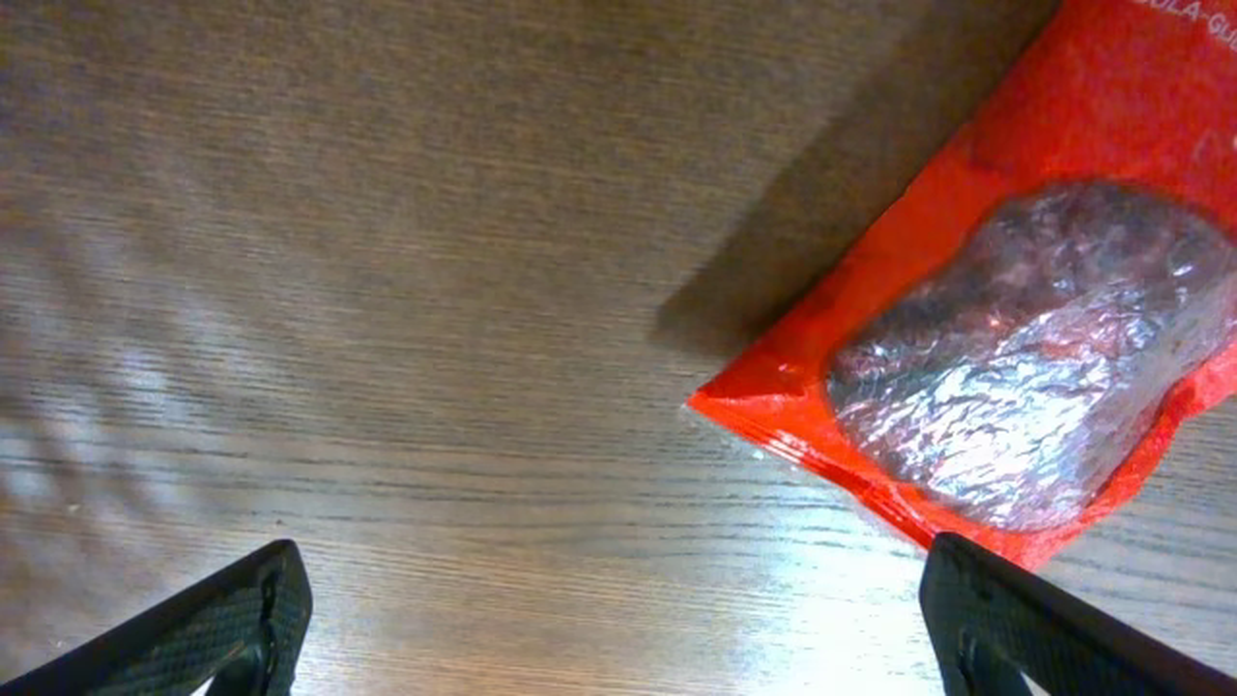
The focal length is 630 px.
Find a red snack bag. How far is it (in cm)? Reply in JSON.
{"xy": [980, 377], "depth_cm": 12.8}
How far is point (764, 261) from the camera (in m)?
0.16
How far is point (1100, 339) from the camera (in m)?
0.12
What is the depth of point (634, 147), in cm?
14.7
